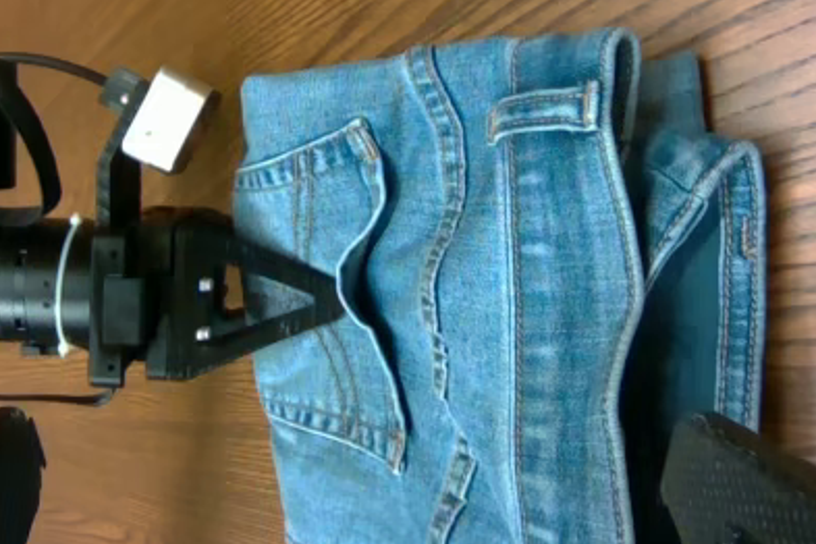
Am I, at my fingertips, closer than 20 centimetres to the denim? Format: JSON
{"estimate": true}

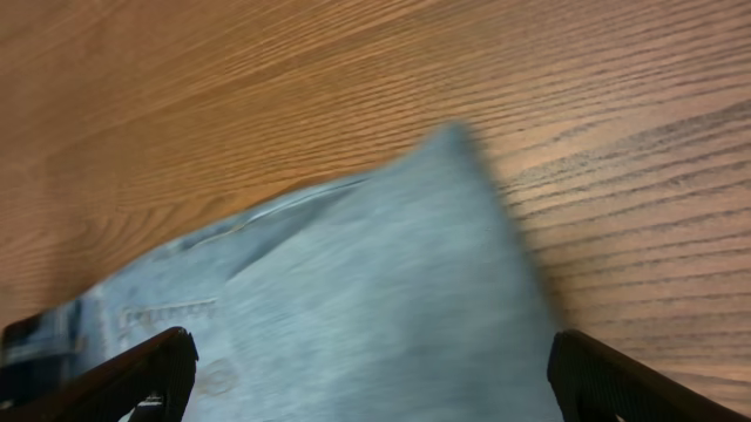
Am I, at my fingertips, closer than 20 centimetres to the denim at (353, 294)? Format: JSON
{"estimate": true}

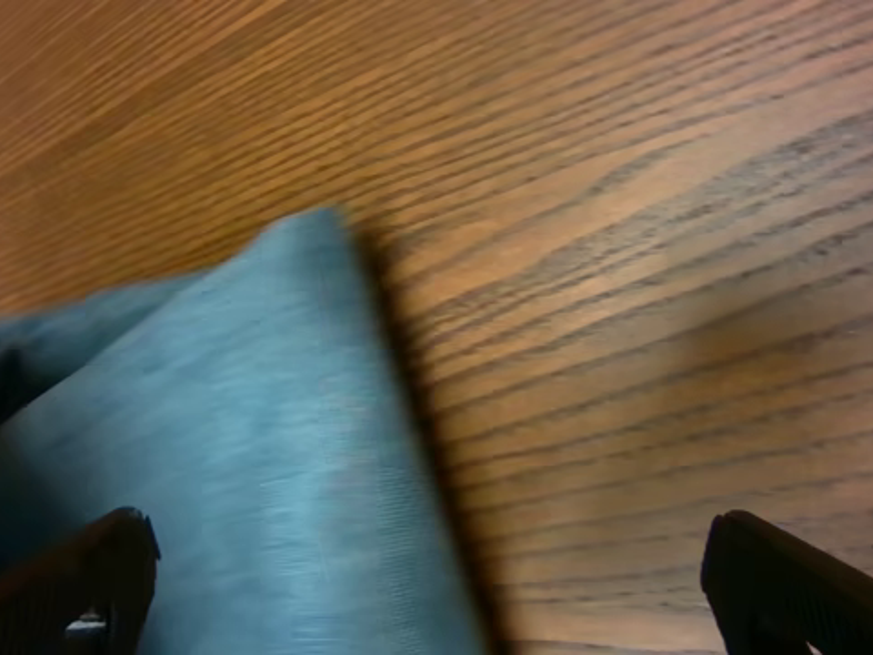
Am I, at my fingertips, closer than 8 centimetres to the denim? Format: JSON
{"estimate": false}

